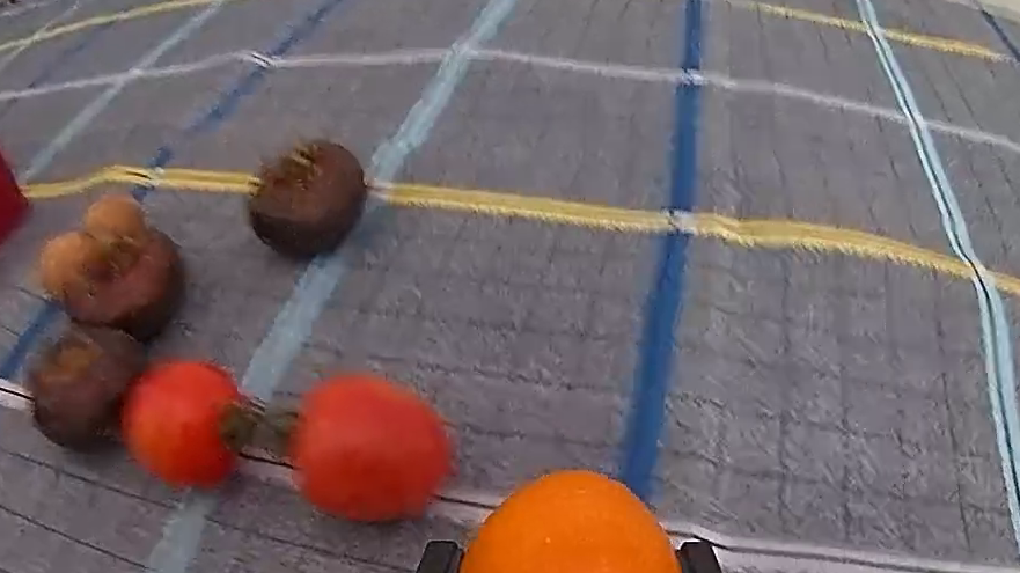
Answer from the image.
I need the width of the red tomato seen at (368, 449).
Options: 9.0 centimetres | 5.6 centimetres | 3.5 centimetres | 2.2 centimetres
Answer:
3.5 centimetres
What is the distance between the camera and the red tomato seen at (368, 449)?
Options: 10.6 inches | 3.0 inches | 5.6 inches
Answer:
5.6 inches
